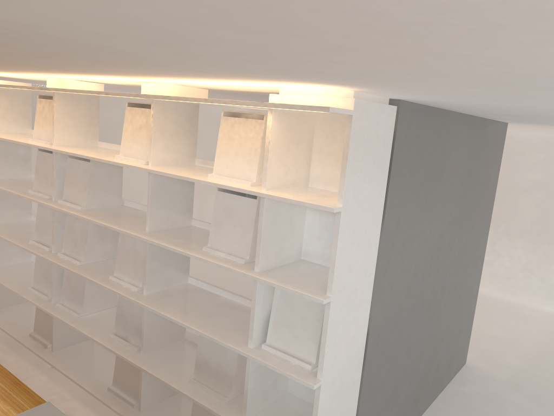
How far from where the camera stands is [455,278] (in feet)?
9.83

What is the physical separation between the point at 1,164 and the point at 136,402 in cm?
201

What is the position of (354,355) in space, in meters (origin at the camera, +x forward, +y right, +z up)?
(1.98, 0.32, -0.61)

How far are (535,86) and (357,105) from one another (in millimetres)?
663

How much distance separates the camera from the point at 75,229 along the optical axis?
2.87 meters

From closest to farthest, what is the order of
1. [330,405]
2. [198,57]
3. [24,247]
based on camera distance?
[198,57] → [330,405] → [24,247]

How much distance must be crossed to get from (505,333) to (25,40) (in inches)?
175

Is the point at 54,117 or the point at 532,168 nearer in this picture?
the point at 54,117

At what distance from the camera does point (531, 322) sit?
183 inches

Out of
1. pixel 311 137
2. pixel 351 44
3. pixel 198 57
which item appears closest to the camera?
pixel 351 44

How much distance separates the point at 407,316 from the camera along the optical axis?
2400mm

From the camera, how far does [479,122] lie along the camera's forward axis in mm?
2792

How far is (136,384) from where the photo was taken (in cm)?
262

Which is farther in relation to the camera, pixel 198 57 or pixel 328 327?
pixel 328 327

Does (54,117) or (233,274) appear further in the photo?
(233,274)

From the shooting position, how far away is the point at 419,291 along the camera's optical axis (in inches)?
97.5

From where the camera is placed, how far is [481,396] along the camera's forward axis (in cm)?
323

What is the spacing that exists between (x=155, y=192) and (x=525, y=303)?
14.6ft

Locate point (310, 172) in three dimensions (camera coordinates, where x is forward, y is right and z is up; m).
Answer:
(2.09, 0.14, 0.15)

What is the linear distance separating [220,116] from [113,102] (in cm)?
178

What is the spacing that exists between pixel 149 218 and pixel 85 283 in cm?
81

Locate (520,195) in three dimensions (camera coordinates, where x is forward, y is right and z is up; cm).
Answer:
(509, 258, 13)

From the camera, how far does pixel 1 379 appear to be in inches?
73.9
